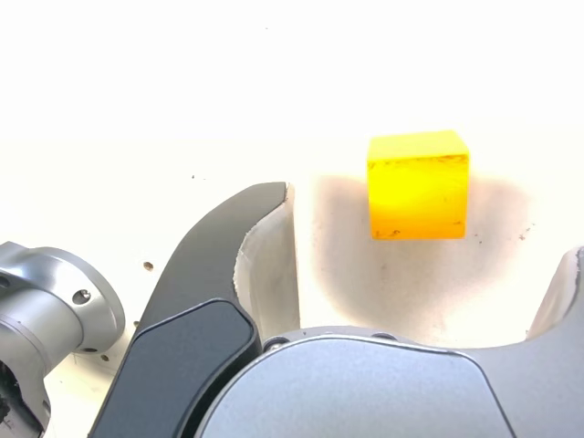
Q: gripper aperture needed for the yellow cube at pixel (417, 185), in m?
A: 0.040 m
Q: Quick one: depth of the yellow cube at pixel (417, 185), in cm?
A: 15.0 cm
